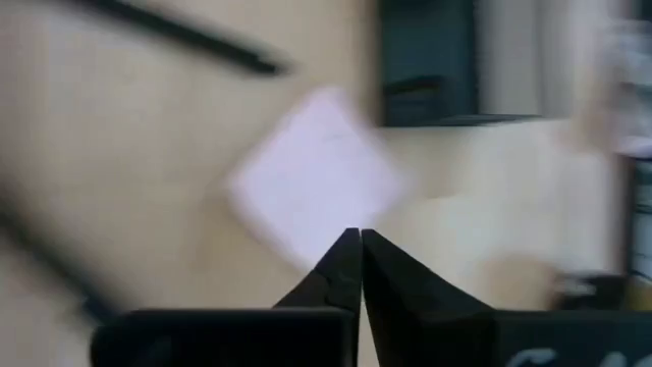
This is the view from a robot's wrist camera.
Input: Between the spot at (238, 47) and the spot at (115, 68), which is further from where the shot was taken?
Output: The spot at (238, 47)
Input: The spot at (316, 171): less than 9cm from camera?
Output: No
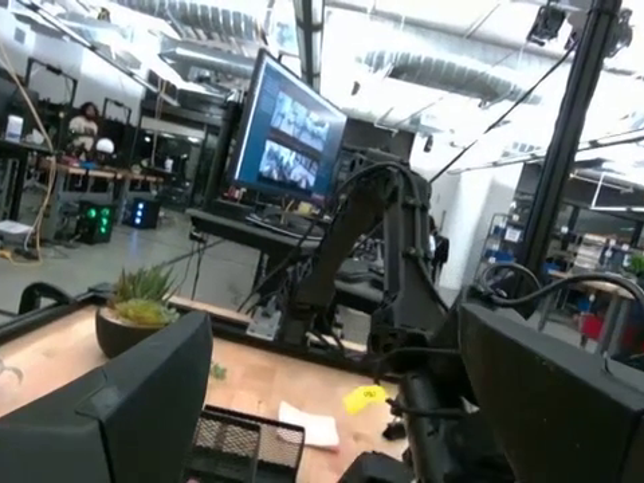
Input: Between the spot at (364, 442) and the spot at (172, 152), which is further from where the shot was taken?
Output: The spot at (172, 152)
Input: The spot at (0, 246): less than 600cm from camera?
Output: Yes
